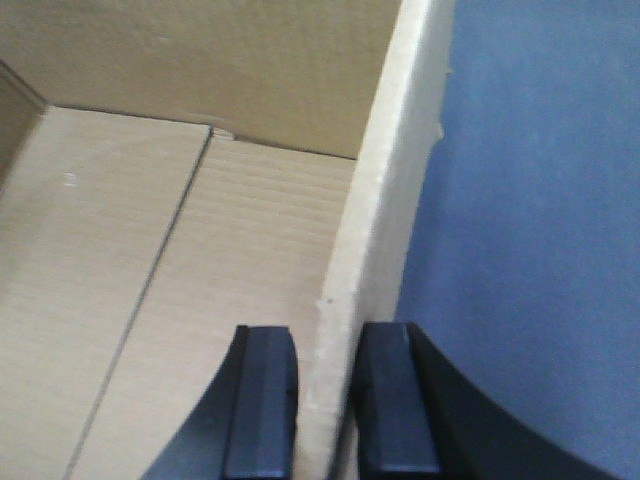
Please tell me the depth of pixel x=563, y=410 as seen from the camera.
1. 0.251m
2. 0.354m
2. 0.354m
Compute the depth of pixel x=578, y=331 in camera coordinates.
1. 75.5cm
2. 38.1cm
2. 38.1cm
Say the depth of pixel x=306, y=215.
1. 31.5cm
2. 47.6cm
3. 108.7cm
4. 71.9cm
1. 31.5cm
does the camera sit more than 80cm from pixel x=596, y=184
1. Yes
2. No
2. No
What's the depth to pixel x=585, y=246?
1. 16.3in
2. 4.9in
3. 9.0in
1. 16.3in
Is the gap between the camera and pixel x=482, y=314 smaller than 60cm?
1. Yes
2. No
1. Yes
